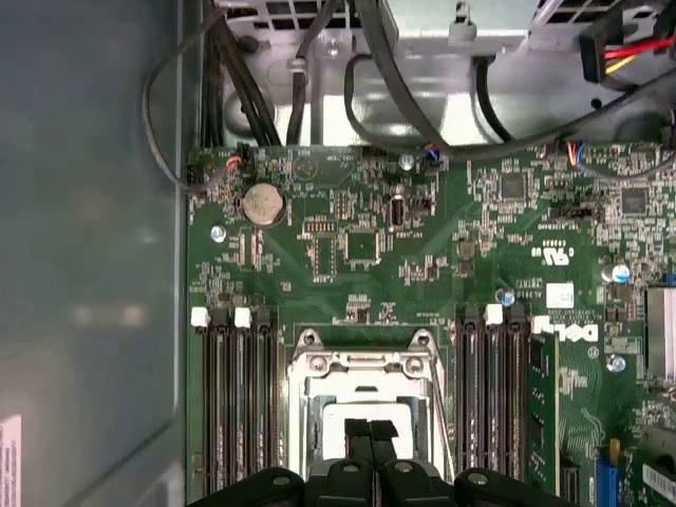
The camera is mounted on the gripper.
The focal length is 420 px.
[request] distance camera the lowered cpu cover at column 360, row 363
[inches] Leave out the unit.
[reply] 7.9
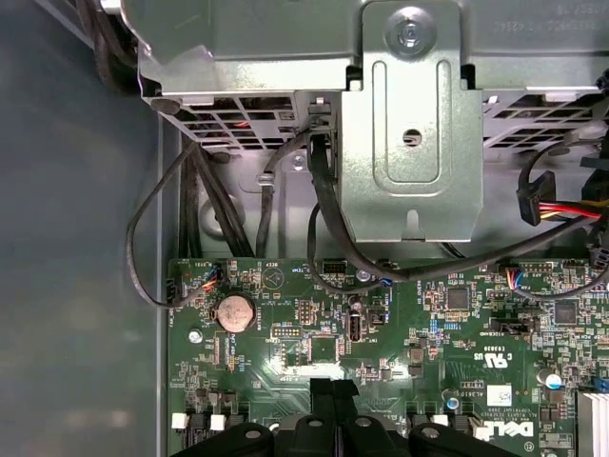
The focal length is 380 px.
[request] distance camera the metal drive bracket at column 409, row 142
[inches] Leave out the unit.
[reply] 5.1
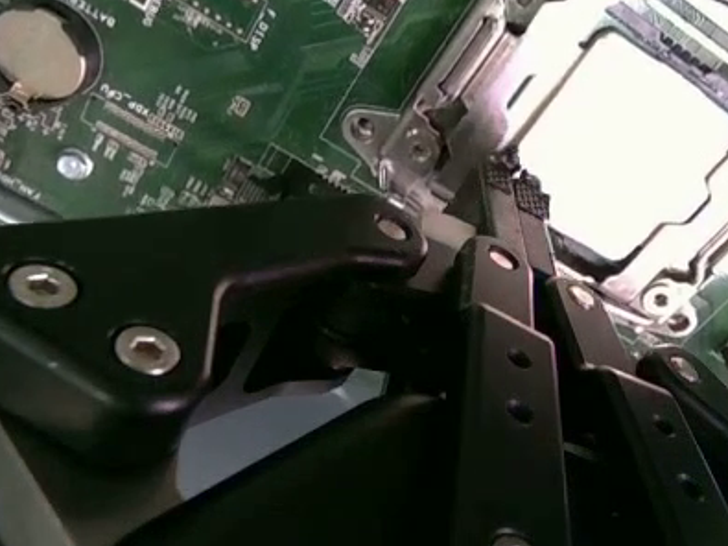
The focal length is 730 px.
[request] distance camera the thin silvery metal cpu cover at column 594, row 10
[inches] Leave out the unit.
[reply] 5.4
